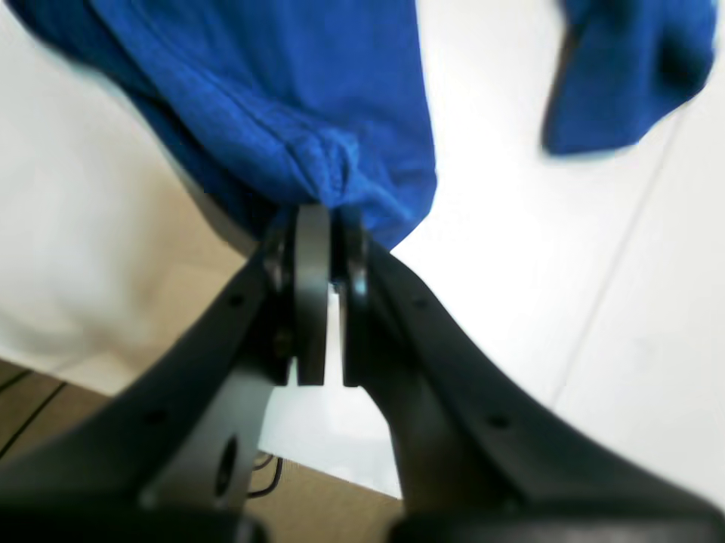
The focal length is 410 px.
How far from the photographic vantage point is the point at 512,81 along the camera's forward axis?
0.204 m

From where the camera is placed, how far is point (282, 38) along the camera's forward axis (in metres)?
0.178

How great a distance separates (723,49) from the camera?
215 millimetres

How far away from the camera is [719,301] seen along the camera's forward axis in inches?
9.10

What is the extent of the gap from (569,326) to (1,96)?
0.297 metres

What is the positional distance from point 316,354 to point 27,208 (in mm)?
180

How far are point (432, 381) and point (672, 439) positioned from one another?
0.804ft

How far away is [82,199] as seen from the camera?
185 mm

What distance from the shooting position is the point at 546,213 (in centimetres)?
21.3

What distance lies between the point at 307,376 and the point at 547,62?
193 mm

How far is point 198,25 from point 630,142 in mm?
208

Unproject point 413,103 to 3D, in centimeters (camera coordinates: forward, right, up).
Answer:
(19.4, 2.3, 7.8)

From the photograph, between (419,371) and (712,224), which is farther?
(712,224)

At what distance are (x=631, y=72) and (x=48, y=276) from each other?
290mm

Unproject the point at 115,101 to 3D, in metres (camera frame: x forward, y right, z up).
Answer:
(0.182, -0.115, 0.079)

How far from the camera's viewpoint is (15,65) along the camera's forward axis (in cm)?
17.5

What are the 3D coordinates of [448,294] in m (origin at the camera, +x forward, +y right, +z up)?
(0.212, 0.042, -0.012)

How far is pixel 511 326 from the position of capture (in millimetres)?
218

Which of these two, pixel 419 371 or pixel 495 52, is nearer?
pixel 419 371

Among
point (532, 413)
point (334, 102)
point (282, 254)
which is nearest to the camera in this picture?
point (532, 413)

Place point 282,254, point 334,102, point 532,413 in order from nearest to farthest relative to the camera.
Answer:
point 532,413, point 282,254, point 334,102

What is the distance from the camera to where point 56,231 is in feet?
0.608

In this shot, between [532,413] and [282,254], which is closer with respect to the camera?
[532,413]
